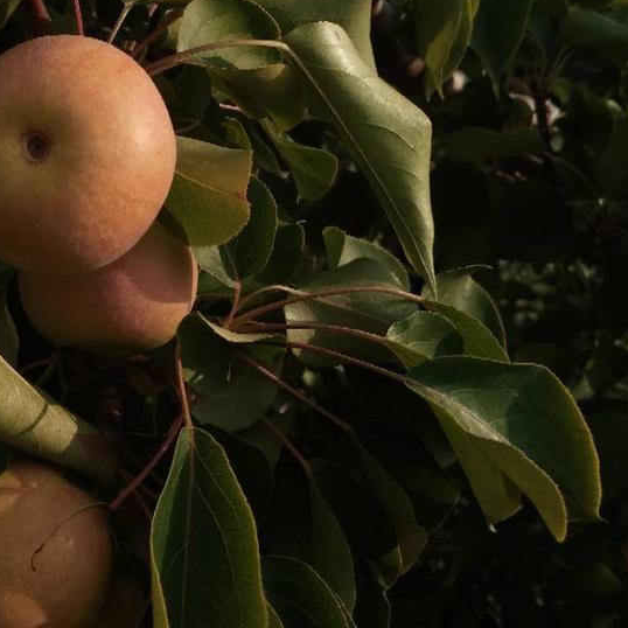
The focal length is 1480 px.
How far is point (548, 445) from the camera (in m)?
0.459
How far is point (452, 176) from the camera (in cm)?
78.5
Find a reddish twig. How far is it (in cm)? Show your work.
Pixel: (148, 465)
Edge pixels: (112, 510), (183, 418)
Size in pixels = √((183 − 112)² + (510 − 418)²) = 116 px
Physical size ≈ 3.8 cm
Distance from the camera = focal length × physical size ÷ size in pixels = 1480 × 3.8 ÷ 116 = 48.5 cm
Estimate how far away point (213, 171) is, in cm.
46.3
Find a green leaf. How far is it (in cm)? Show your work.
Pixel: (374, 132)
Edge pixels: (315, 25), (432, 281)
Size in pixels = √((432 − 315)² + (281 − 25)²) = 281 px
Physical size ≈ 9.2 cm
Distance from the camera = focal length × physical size ÷ size in pixels = 1480 × 9.2 ÷ 281 = 48.5 cm
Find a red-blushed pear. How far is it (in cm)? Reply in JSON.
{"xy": [56, 154], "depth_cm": 42.3}
